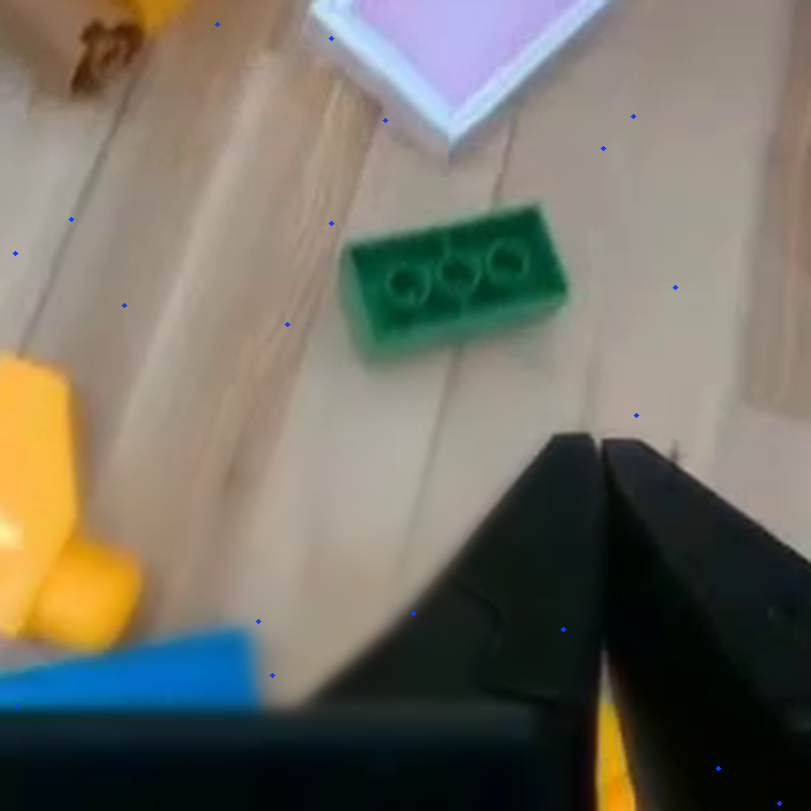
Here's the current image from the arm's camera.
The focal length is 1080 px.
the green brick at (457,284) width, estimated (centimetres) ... 3.6
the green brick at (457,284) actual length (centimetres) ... 6.9
